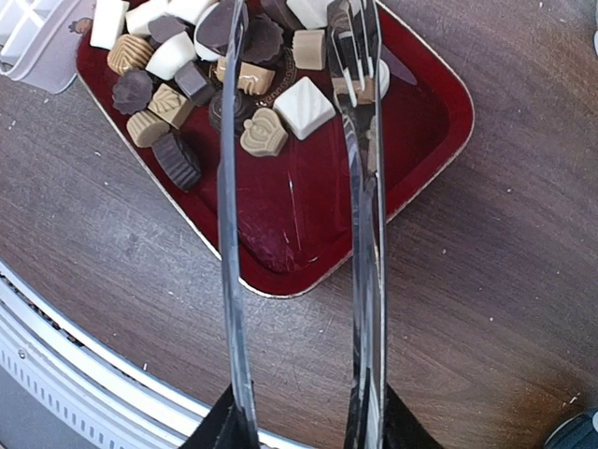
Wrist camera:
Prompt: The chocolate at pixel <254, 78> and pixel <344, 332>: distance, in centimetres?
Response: 15.9

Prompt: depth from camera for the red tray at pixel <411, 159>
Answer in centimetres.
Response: 17.6

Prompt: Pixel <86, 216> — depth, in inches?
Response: 7.6

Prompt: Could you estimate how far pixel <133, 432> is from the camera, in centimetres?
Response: 20.4

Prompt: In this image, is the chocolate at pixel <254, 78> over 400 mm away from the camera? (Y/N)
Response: N

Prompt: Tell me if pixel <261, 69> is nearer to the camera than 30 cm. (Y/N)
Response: Y

